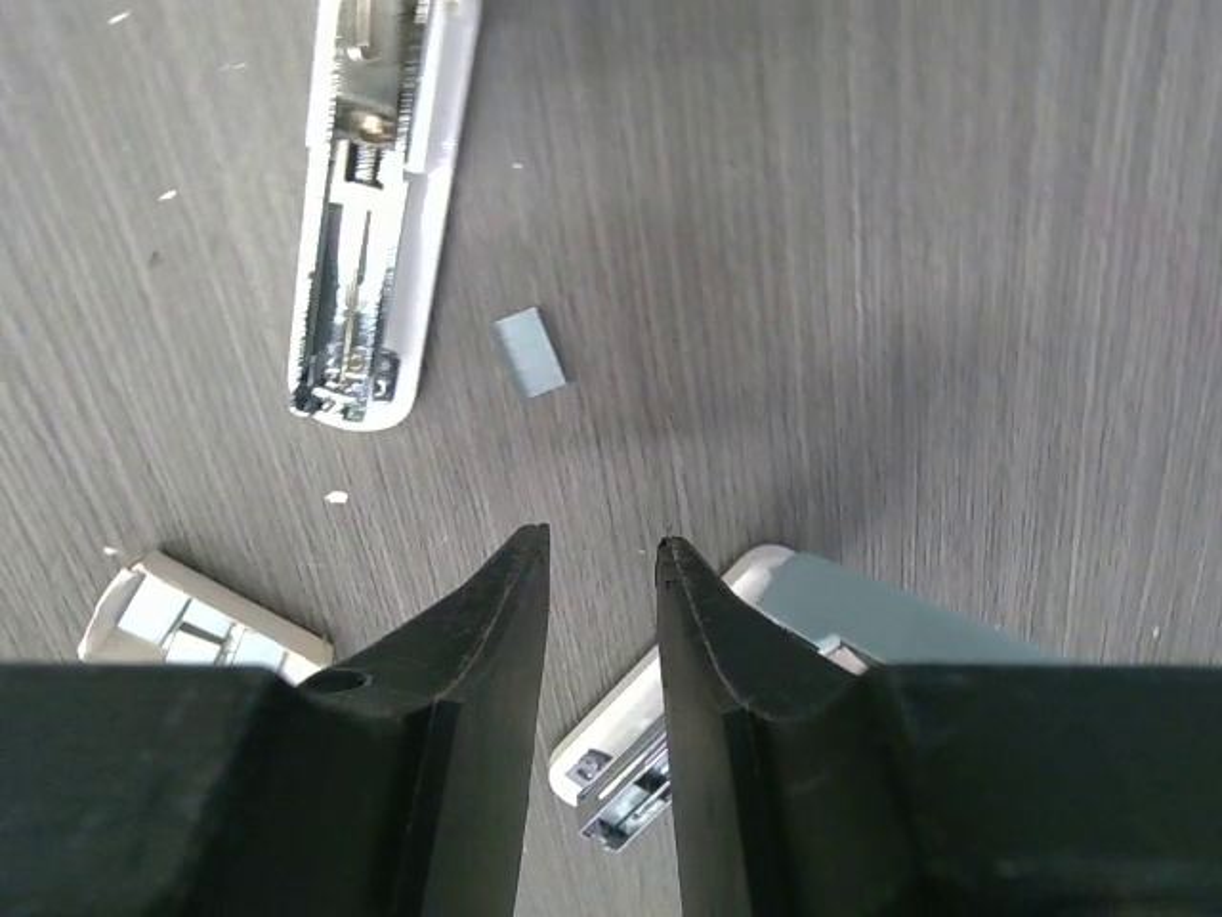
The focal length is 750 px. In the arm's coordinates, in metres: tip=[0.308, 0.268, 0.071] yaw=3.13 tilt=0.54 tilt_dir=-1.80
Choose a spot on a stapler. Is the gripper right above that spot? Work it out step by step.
Stapler: at (392, 58)
Spot straight below the gripper: (577, 456)
Gap right in the image ≈ -0.035 m
Gap up in the image ≈ 0.090 m
Image right, in the arm's axes = (cos(yaw), sin(yaw)) = (cos(3.13), sin(3.13)) = (-1.000, 0.012)
Image up, in the arm's axes = (-sin(yaw), cos(yaw)) = (-0.012, -1.000)
Move = gap right × image right + gap up × image up = -0.035 × (-1.000, 0.012) + 0.090 × (-0.012, -1.000) = (0.034, -0.090) m
Goal = tip + move = (0.308, 0.268) + (0.034, -0.090) = (0.342, 0.178) m
Distance to move = √(0.034² + (-0.090)²) = 0.096 m
Lined up (within 0.02 m)? 0.096 ≥ 0.02, so no
